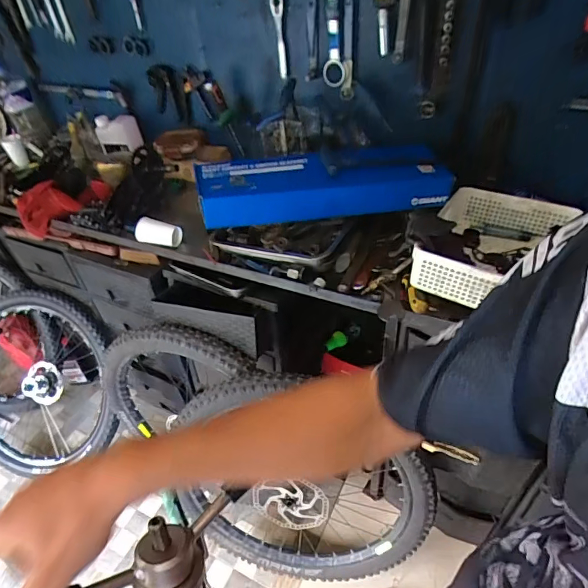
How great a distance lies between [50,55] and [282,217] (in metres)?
1.018

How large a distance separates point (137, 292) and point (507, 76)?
3.424 ft

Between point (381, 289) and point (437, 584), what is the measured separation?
0.901m

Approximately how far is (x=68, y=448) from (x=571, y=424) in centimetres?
167.8

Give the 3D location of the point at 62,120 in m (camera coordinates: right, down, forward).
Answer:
(-0.775, -0.580, 1.436)

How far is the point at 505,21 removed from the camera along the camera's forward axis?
0.850 m

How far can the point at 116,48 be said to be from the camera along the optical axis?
1222mm

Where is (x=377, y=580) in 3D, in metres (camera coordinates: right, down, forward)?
(0.237, 0.817, 1.192)

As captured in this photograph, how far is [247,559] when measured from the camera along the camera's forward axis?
1217 millimetres

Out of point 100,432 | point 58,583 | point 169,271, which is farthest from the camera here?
point 100,432

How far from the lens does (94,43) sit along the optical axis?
1.244 metres

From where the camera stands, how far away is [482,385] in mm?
279

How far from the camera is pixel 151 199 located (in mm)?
1194

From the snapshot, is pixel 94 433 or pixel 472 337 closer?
pixel 472 337

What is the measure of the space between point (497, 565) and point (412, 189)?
2.187 feet

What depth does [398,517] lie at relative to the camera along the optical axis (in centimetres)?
108.6

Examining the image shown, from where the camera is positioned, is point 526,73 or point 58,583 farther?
point 526,73

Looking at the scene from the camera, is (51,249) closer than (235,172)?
No

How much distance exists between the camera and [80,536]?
0.929ft

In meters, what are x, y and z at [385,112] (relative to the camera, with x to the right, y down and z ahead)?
(0.219, -0.435, 1.072)

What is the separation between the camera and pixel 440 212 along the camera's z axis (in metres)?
0.877

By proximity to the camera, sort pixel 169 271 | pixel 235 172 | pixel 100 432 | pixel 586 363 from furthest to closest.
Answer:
pixel 100 432 → pixel 169 271 → pixel 235 172 → pixel 586 363

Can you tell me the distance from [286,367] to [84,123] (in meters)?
1.064
